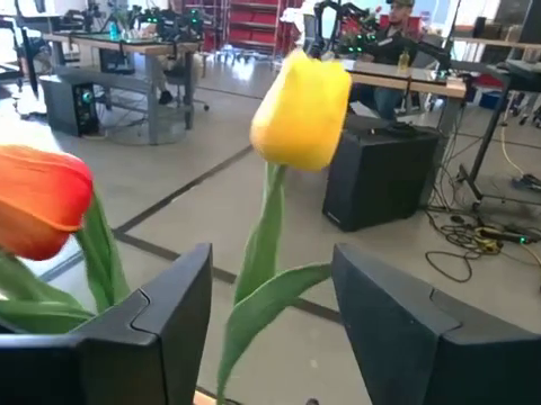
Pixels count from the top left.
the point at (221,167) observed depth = 9.7 ft.
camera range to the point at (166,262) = 6.1 ft.
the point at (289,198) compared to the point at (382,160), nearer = The point at (382,160).
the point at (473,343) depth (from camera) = 0.2 ft.
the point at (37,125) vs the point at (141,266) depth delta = 4.9 ft.
